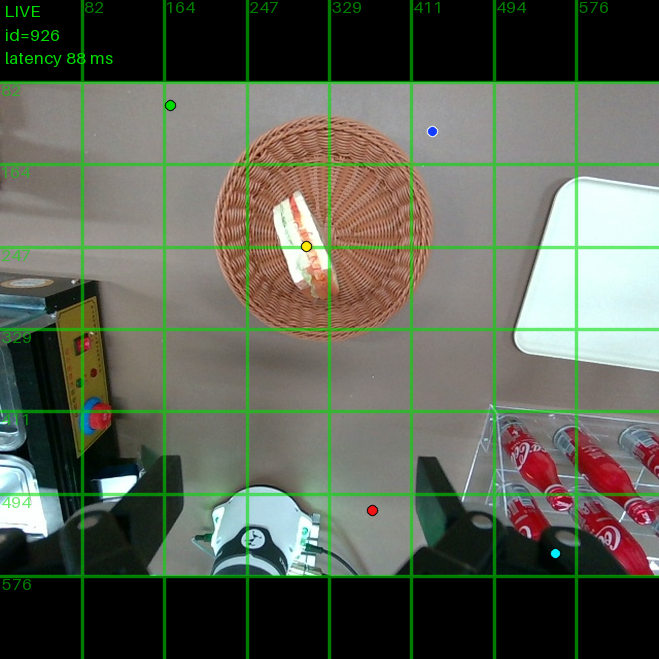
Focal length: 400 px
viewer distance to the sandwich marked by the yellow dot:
0.499 m
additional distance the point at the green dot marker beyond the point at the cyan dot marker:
0.447 m
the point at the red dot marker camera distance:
0.754 m
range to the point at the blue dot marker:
0.540 m
